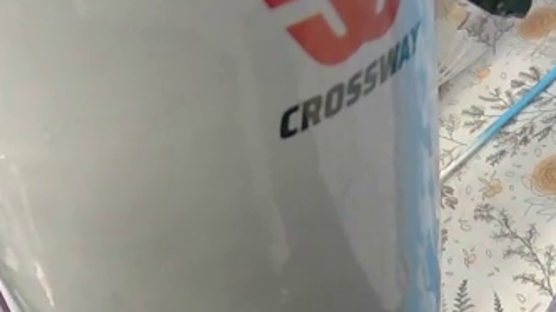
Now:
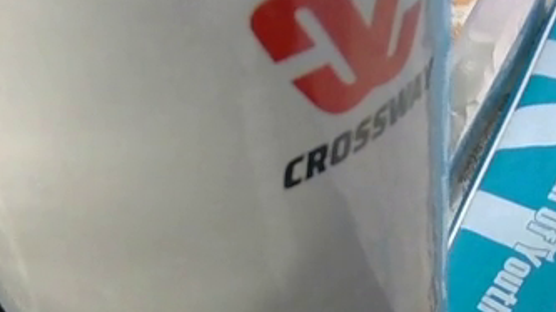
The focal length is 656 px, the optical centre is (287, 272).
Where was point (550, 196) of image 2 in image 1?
out of view
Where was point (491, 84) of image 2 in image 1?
out of view
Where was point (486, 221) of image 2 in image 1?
out of view
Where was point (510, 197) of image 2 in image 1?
out of view
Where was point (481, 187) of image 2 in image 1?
out of view
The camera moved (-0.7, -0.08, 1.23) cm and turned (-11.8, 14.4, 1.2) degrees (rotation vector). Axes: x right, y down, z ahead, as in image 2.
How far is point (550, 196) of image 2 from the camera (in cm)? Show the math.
In image 1: out of view, so can't triangulate
Depth ≈ 40.5 cm
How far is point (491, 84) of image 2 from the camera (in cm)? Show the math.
In image 1: out of view, so can't triangulate
Depth ≈ 41.3 cm
